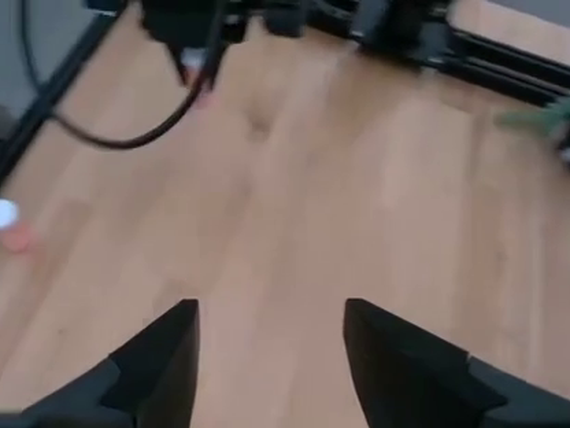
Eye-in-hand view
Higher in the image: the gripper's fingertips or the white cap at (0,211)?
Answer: the white cap at (0,211)
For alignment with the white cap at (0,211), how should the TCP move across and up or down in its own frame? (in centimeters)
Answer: 20.4 to the left, 4.8 down
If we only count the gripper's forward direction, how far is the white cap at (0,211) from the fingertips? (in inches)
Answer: 10.2
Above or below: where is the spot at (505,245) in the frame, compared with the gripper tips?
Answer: above
